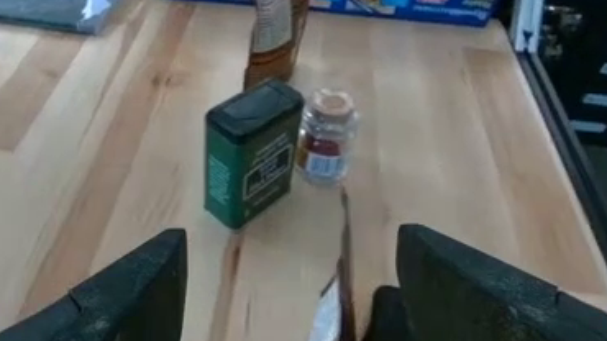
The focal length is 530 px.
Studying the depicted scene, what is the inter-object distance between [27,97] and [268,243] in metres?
0.238

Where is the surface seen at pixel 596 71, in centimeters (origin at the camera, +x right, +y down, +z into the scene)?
(34.4, -11.9, 67.0)

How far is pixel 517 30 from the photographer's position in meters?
0.545

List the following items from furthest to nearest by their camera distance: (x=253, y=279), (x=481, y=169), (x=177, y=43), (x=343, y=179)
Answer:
(x=177, y=43) → (x=481, y=169) → (x=343, y=179) → (x=253, y=279)

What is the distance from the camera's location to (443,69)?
0.504m

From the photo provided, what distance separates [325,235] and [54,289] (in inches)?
6.65

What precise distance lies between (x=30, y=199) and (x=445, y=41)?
407 millimetres

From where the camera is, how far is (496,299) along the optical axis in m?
0.075

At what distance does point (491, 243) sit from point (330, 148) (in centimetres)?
12.1

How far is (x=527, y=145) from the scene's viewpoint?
0.442 m

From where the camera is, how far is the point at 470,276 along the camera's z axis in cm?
8.3

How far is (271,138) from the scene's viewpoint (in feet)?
1.018

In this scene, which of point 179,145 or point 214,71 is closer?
point 179,145

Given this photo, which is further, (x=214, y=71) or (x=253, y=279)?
(x=214, y=71)

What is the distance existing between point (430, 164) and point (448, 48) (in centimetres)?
17.4

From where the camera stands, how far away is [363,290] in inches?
12.77

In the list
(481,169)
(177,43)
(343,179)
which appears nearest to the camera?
(343,179)

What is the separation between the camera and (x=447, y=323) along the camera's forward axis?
0.290 feet

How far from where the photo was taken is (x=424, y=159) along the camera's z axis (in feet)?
1.358

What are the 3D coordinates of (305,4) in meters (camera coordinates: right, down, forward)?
(0.001, -0.135, 0.429)

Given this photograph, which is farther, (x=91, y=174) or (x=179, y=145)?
(x=179, y=145)

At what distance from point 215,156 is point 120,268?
0.744 feet

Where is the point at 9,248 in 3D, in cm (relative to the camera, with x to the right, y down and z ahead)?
(-18.1, 4.8, 30.7)
